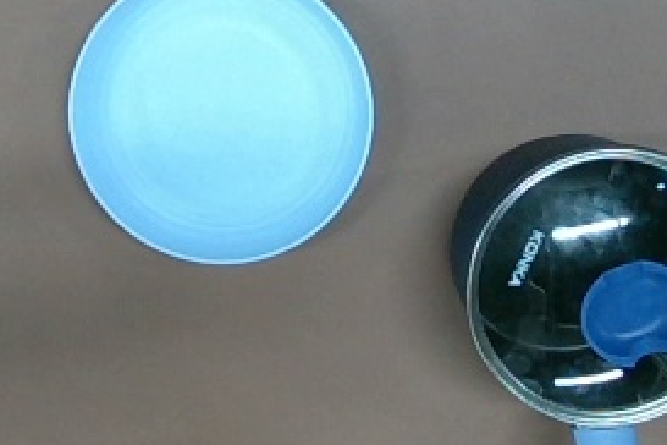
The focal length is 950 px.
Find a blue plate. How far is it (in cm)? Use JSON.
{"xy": [221, 113], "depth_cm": 64.3}
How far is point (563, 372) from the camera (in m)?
0.564
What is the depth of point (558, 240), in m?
0.552
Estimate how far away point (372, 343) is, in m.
0.669
